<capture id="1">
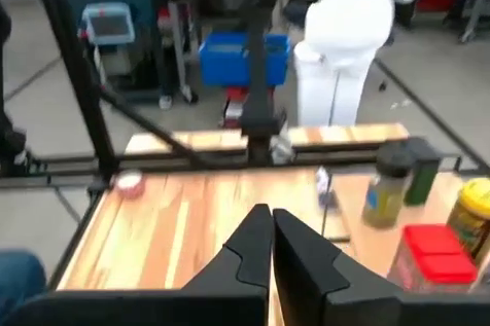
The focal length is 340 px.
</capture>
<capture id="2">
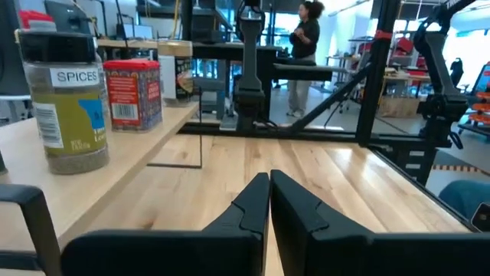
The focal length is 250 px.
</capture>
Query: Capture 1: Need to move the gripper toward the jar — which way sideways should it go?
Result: right
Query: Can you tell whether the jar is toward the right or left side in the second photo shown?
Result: left
